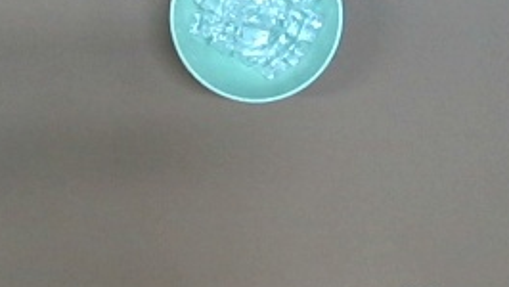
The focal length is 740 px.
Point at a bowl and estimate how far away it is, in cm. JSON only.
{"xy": [257, 16], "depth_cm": 60.2}
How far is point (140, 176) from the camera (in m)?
0.650
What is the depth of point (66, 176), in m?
0.652
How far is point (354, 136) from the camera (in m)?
0.640
